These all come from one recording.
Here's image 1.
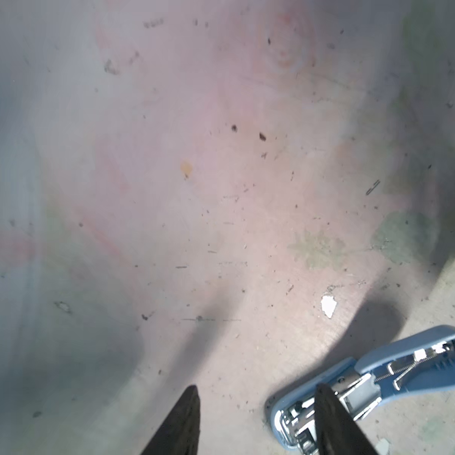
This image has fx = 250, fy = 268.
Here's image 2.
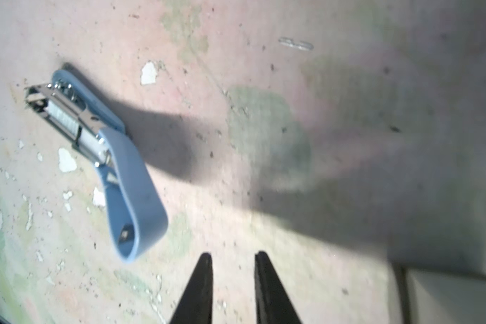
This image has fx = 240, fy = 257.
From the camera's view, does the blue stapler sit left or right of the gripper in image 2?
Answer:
left
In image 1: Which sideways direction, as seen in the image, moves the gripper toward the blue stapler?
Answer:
right
